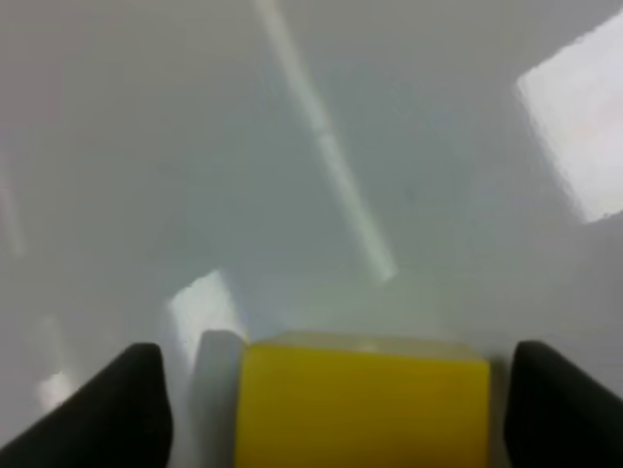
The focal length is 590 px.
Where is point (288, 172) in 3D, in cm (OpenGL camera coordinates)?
(-0.6, 1.5, -14.1)

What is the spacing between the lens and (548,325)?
0.13 m

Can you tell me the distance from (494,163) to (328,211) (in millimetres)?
40

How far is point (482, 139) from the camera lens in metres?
0.14

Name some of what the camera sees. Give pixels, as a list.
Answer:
- yellow cube [362,408]

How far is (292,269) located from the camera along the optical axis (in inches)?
5.46

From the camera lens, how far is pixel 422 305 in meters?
0.14

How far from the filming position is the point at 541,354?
11.1 centimetres

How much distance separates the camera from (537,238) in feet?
0.44

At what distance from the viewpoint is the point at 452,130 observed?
0.455ft

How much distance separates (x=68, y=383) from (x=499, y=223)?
10.7cm

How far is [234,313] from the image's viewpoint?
13.9cm

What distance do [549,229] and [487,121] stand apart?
28 mm

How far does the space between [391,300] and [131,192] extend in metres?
0.07

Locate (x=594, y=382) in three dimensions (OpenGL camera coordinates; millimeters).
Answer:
(46, -24, -98)
